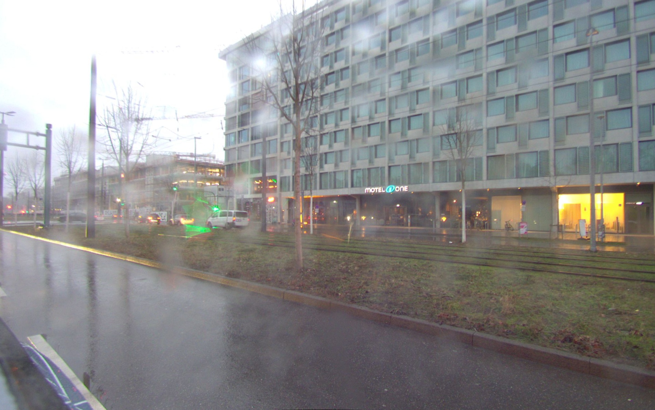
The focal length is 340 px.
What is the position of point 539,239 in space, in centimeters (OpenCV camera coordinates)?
(1665, 267, 2613)

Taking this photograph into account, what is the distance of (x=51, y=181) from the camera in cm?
2417

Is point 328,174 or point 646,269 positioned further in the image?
point 328,174

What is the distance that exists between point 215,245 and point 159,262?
17.6ft

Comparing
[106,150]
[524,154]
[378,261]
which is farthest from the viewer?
[524,154]

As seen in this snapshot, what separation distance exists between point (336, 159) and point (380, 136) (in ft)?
24.5

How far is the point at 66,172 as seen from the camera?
20.8 metres

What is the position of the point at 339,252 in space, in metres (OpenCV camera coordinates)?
(0.59, 1.59, 11.47)

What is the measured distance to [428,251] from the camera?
38.8 feet

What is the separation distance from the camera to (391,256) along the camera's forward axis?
10.1 metres

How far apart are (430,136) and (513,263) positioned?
32012 mm

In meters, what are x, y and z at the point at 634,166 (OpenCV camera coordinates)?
(25.19, -2.92, 27.46)

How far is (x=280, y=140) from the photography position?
2195 inches

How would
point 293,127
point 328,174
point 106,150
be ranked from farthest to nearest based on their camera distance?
point 328,174 > point 106,150 > point 293,127

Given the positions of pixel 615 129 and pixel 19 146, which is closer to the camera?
pixel 19 146

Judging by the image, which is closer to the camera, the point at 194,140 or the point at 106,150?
the point at 106,150

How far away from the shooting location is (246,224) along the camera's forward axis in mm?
32336

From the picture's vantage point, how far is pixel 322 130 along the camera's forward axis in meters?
8.10

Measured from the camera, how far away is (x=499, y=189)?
34.9m

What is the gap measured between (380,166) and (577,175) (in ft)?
66.1

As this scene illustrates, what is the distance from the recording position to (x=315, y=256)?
10246mm

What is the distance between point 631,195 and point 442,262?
102 feet

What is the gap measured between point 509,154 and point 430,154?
26.3ft
